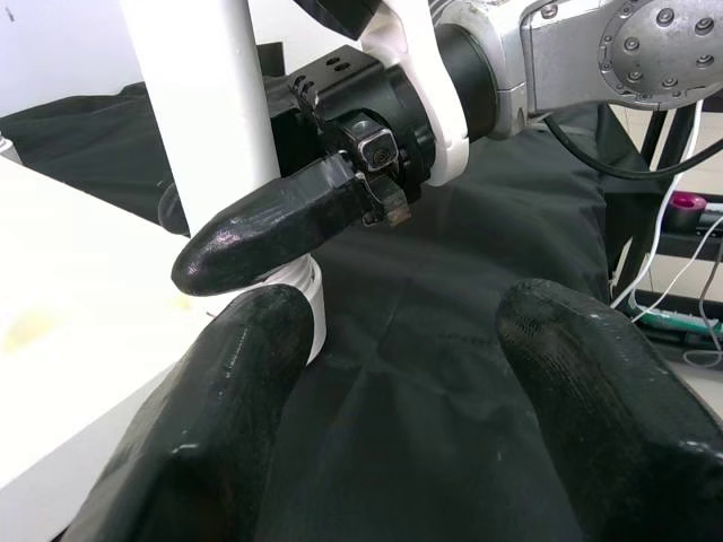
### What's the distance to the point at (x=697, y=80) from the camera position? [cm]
15.8 centimeters

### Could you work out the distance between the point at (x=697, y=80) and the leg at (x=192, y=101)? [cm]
16.7 centimeters

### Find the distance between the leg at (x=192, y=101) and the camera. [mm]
135 millimeters

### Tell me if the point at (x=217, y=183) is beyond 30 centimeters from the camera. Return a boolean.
False

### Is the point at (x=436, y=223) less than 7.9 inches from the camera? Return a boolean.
False

